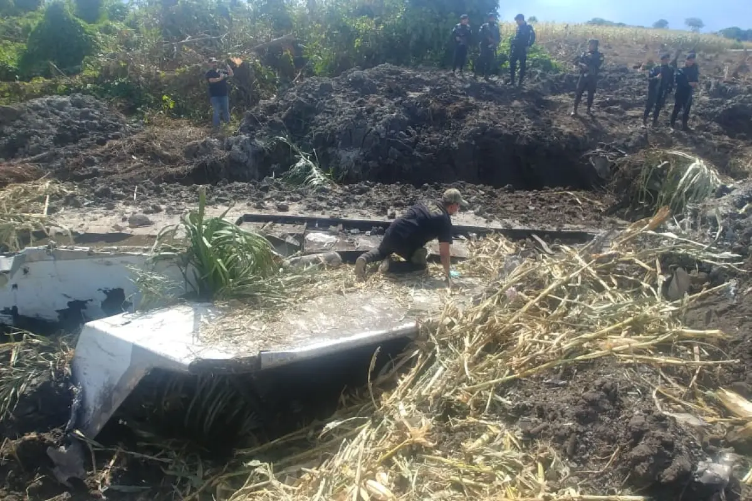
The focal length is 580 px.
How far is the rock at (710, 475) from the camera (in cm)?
298.8
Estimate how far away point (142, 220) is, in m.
7.504
